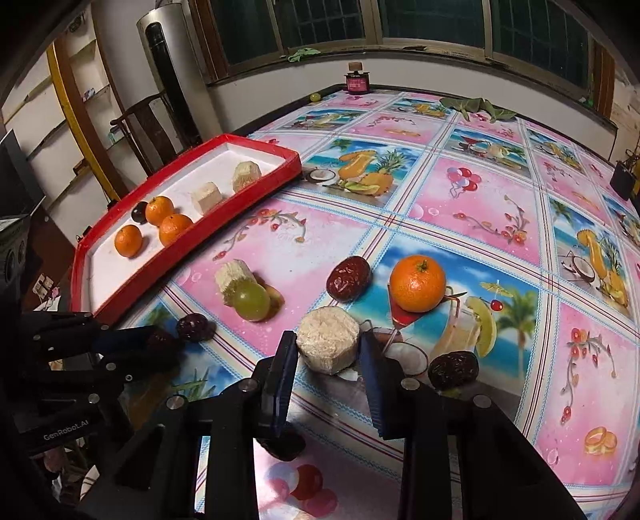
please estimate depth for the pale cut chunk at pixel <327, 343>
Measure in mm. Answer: approximately 110 mm
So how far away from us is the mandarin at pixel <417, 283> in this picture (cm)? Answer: approximately 12.8 cm
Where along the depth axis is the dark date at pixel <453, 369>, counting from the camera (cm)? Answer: approximately 10.5 cm
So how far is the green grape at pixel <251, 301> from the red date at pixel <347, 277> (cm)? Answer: approximately 5.9 cm
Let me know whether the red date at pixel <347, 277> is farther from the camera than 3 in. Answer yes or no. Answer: yes
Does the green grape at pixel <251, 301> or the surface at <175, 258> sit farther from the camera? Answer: the surface at <175, 258>
